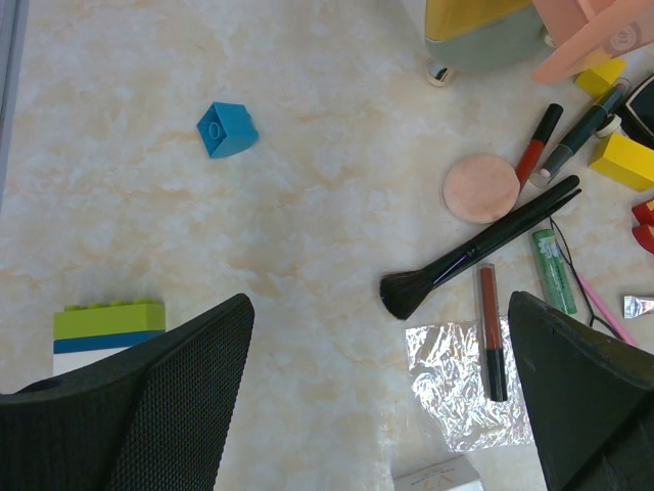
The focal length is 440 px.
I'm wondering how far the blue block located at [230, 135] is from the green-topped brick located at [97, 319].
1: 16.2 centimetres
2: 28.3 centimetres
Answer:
1
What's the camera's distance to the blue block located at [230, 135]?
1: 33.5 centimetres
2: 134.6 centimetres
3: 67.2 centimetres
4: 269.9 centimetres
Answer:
1
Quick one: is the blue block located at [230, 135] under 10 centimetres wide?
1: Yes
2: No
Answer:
1
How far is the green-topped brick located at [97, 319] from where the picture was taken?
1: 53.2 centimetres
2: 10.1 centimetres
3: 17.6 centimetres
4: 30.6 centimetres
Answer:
4
